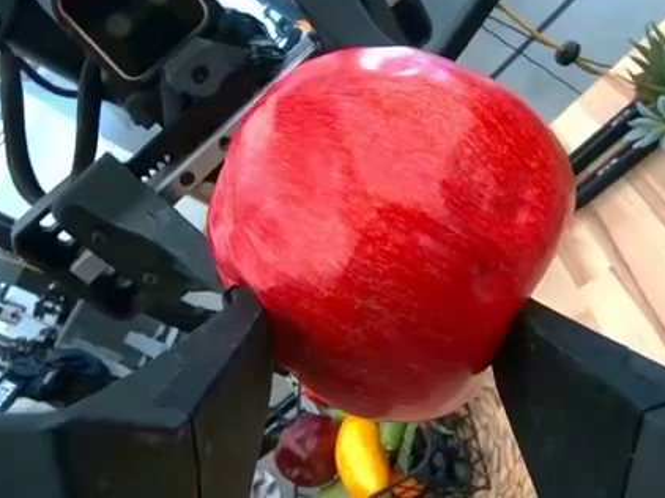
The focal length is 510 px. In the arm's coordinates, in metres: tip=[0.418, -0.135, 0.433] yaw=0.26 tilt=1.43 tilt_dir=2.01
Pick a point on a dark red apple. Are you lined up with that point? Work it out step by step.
Dark red apple: pixel (393, 207)
Where the gripper would land if lowered vertically: (386, 305)
Error right in the image ~ 0.022 m
Error up in the image ~ -0.008 m (as if seen from straight overhead; perspective puts the point's pixel above the landing spot)
Image right, in the arm's axes = (cos(yaw), sin(yaw)) = (cos(0.26), sin(0.26)) = (0.966, 0.257)
Image up, in the arm's axes = (-sin(yaw), cos(yaw)) = (-0.257, 0.966)
Move = error right * image right + error up * image up = 0.022 * (0.966, 0.257) + (-0.008) * (-0.257, 0.966) = (0.023, -0.002) m
Target = tip + move = (0.418, -0.135) + (0.023, -0.002) = (0.441, -0.137) m
Distance to move = sqrt(0.023**2 + (-0.002)**2) = 0.023 m
Lined up (within 0.02 m)? 0.023 >= 0.02, so no
